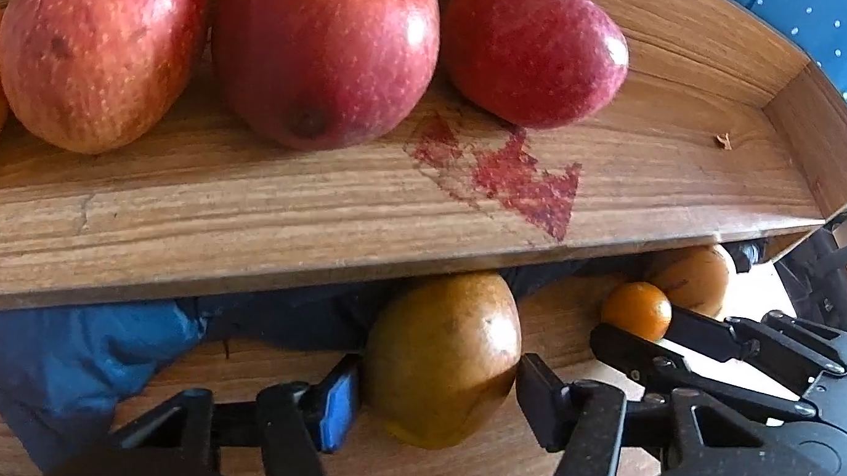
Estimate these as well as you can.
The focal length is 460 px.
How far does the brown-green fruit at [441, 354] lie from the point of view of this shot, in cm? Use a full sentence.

The brown-green fruit at [441, 354] sits 13.1 centimeters from the camera.

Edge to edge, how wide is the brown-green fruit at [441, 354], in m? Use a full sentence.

Width-wise, the brown-green fruit at [441, 354] comes in at 0.049 meters.

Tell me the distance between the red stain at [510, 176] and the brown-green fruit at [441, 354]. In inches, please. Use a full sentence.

As the crow flies, the red stain at [510, 176] to the brown-green fruit at [441, 354] is 2.5 inches.

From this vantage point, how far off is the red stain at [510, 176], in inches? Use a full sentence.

The distance from the camera to the red stain at [510, 176] is 6.1 inches.

